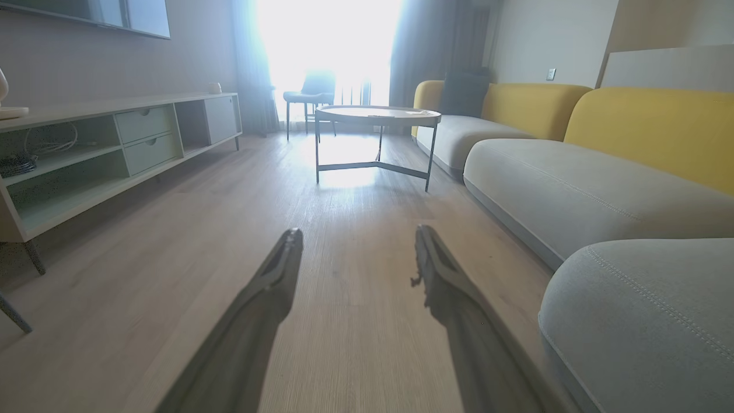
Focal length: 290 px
Query: distance from camera to the surface at column 131, row 106 in feet?
Result: Roughly 4.1 ft.
Query: Tell which is farther away: the surface at column 221, row 53 or the low TV console located at column 110, row 138.
Result: My answer is the surface at column 221, row 53.
Query: Which is the more faraway one, the chair located at column 308, row 91 or the round coffee table located at column 377, row 114?
Result: It's the chair.
